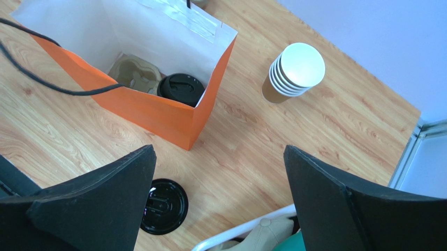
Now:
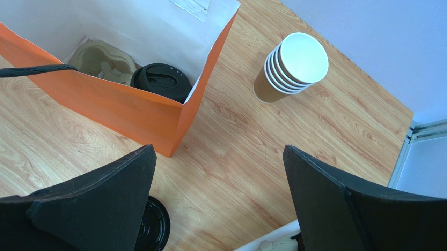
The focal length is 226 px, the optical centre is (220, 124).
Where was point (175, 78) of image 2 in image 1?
[192, 85]
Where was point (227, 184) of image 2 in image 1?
[237, 174]
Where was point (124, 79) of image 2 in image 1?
[152, 86]
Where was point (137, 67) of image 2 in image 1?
[162, 76]
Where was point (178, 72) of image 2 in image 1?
[194, 80]
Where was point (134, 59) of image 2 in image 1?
[159, 69]
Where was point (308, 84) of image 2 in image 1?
[306, 88]
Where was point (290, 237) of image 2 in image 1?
[287, 217]
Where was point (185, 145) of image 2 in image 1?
[202, 141]
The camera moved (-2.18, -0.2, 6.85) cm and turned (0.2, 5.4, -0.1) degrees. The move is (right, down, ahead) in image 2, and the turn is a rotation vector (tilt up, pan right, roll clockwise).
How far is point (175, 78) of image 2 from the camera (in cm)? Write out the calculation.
In image 1: (192, 85)
Lens distortion: small
Corrected for the turn = (192, 85) rotated by (-0.2, -5.4, 0.1) degrees = (170, 85)
Shift in y = 85 − 78 = 7 px, too small to triangulate
Estimated depth ≈ 32.1 cm
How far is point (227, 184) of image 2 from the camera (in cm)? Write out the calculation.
In image 1: (237, 174)
Lens distortion: small
Corrected for the turn = (237, 174) rotated by (-0.2, -5.4, 0.1) degrees = (216, 175)
Shift in x = 216 − 227 = -11 px
Pixels from centre = 216 − 220 = -4 px
Depth = (focal length × move right − pixels from centre × move ahead) ÷ shift = (226 × (-2.18) − (-4) × 6.85) ÷ (-11) = (-492.68 − (-27.4)) ÷ (-11) = -465.28 ÷ (-11) = 42.3 cm
